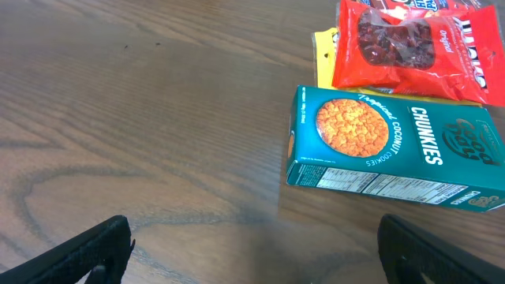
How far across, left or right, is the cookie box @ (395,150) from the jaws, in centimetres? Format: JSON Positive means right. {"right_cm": 10.5}
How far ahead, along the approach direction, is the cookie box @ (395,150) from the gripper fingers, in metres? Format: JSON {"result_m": 0.095}
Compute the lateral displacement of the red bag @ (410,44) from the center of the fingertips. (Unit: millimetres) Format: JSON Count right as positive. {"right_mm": 152}
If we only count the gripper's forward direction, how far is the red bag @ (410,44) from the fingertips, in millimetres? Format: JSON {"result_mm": 188}
